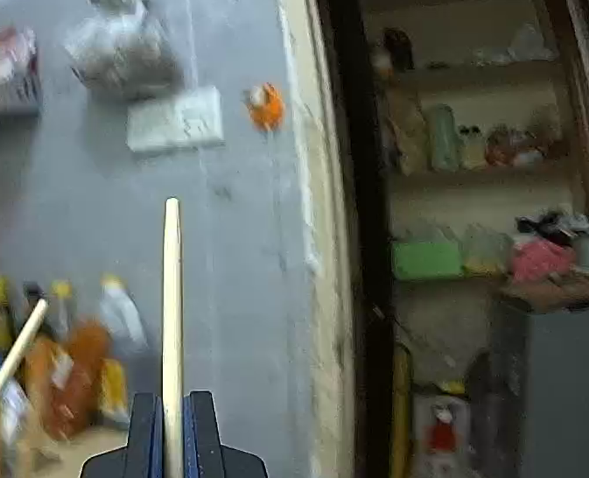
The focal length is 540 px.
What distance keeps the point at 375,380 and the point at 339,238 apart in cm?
86.3

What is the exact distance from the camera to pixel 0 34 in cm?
95.4

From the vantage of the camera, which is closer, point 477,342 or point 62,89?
point 62,89

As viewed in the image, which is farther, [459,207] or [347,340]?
[459,207]

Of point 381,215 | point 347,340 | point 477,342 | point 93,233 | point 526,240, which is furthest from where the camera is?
point 477,342

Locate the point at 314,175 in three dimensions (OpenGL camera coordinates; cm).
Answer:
(3.2, 9.6, -82.3)

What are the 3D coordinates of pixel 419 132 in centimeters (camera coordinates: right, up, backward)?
(49.7, 40.7, -203.4)

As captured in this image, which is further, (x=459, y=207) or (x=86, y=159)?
(x=459, y=207)

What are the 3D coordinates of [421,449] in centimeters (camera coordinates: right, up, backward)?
(45.9, -69.4, -170.5)

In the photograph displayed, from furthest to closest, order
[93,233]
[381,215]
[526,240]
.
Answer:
[526,240]
[381,215]
[93,233]

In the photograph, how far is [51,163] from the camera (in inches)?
37.14

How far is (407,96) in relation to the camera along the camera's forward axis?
2.055 meters

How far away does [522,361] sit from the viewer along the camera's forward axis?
1.092m

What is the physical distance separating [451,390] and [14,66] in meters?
1.695

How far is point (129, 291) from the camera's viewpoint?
89.3cm

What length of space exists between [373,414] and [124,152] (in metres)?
1.086

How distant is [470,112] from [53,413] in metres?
1.823

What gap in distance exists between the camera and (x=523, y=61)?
1.853 metres

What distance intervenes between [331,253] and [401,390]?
1107mm

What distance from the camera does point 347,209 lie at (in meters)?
0.893

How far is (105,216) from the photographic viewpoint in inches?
35.68

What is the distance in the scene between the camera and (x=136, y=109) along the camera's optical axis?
88.1cm

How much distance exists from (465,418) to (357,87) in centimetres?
111.5
